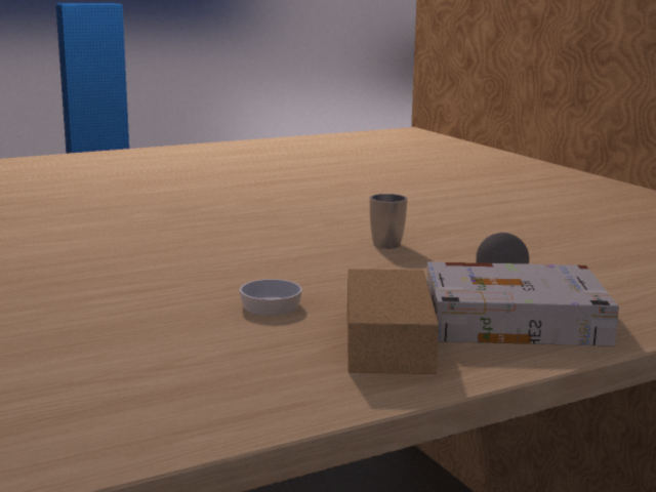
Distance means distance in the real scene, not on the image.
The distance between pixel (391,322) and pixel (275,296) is 20.4 centimeters.
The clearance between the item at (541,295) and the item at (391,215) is 16.9 centimeters.
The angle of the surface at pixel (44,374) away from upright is 90 degrees.
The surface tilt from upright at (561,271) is 90 degrees.
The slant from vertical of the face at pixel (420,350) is 0 degrees.
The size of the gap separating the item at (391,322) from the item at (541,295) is 0.6 centimeters.
